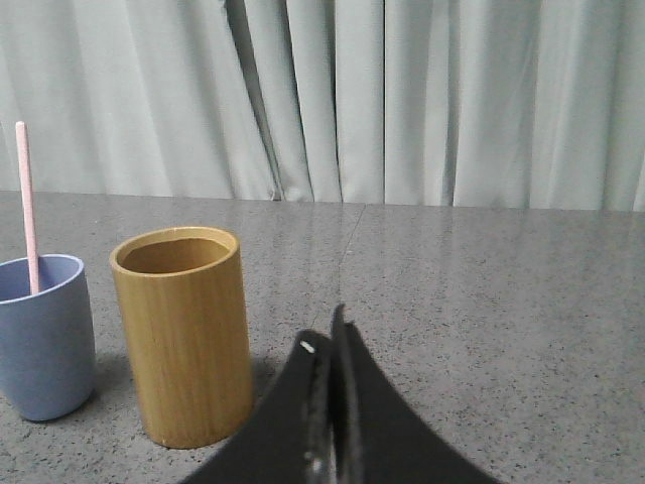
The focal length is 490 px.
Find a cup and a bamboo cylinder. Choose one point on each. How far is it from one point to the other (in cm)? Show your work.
Cup: pixel (42, 338), depth ≈ 33.6 cm
Bamboo cylinder: pixel (186, 334), depth ≈ 30.5 cm
Offset in the image plane ≈ 10.5 cm
Depth offset = 33.6 − 30.5 = 3.1 cm
Total distance = √(offset in the image plane² + depth offset²) = √(10.5² + 3.1²) = 10.9 cm
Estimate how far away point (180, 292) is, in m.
0.30
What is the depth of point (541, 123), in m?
0.73
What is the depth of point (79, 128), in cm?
88.9
